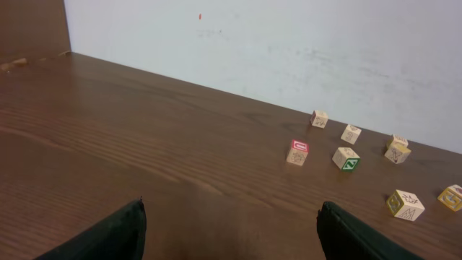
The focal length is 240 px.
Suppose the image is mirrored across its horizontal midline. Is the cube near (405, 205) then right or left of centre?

right

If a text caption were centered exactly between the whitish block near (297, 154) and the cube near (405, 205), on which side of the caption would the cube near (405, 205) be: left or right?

right

